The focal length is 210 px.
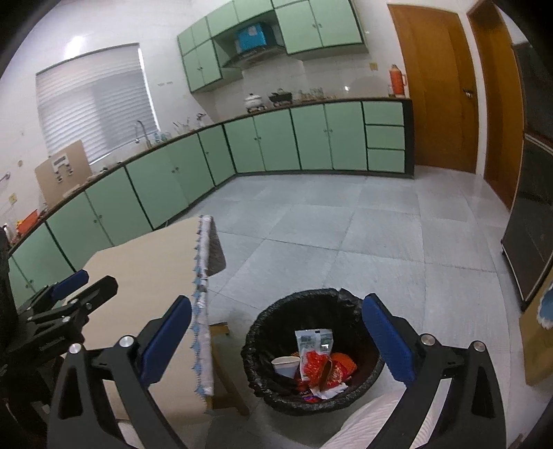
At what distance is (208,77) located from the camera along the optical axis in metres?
2.117

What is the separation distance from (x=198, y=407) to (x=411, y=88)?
108.92 inches

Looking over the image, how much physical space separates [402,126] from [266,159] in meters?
1.558

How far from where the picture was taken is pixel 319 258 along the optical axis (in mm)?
1137

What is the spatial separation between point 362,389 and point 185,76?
139.70 inches

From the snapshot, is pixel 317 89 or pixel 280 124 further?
pixel 280 124

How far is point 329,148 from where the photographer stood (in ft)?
6.464

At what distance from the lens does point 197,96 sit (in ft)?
8.200

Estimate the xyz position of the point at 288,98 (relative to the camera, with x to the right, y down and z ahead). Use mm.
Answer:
(126, -1544, 2025)

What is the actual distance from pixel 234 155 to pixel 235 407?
2645 millimetres

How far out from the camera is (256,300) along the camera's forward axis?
0.986 metres

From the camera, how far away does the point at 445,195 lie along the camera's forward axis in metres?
1.384

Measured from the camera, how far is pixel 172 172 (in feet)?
6.196

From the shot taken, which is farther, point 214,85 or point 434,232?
point 214,85

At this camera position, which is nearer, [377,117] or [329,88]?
[377,117]

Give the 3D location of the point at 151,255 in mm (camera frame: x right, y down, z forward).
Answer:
(-345, 56, 512)

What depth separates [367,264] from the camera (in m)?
1.017

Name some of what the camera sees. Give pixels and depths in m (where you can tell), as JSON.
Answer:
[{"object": "grey tiled floor", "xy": [346, 235], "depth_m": 1.257}, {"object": "white paper cup", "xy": [286, 366], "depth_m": 0.531}, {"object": "clear packet", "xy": [313, 340]}]
